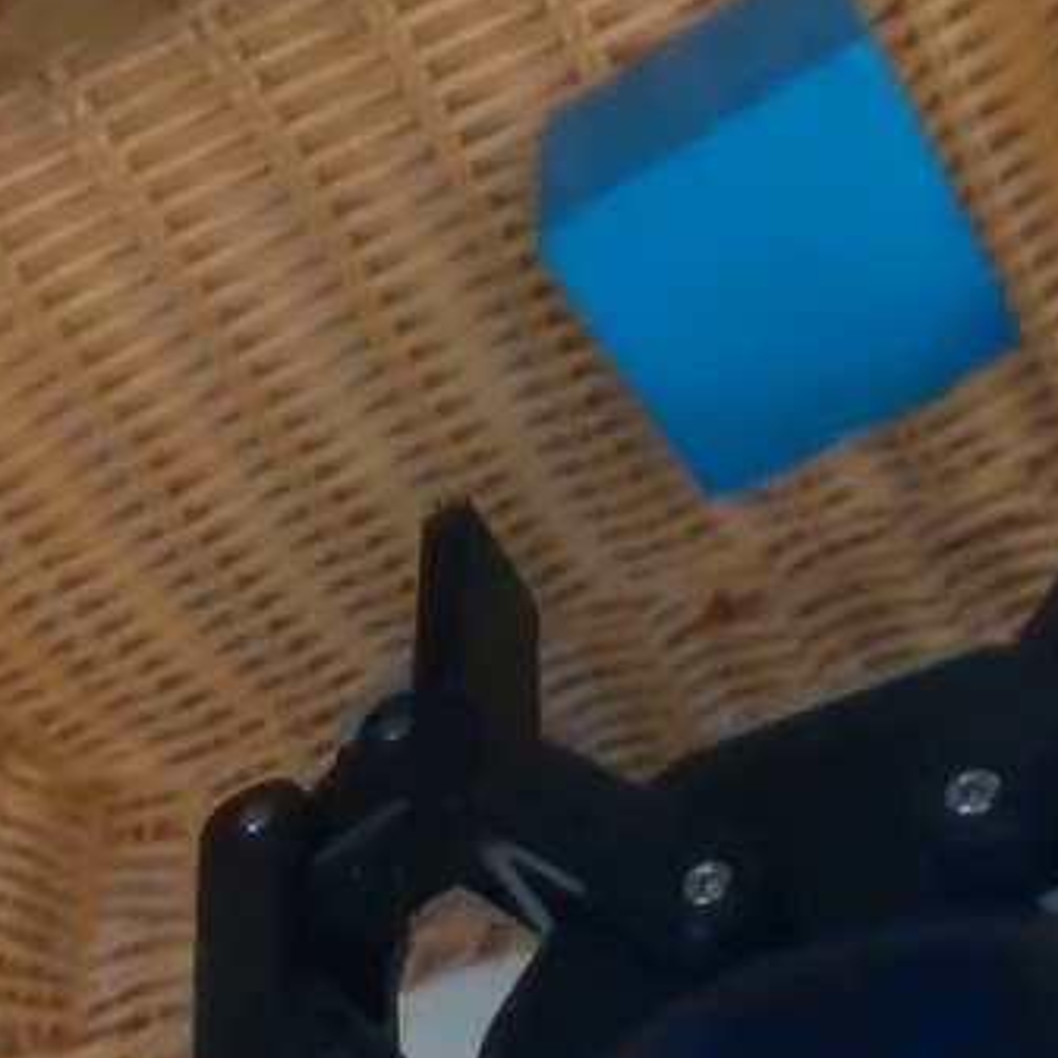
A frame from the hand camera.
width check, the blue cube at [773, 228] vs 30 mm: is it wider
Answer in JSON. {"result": true}
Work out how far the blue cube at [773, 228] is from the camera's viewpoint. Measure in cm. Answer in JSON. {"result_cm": 25.2}
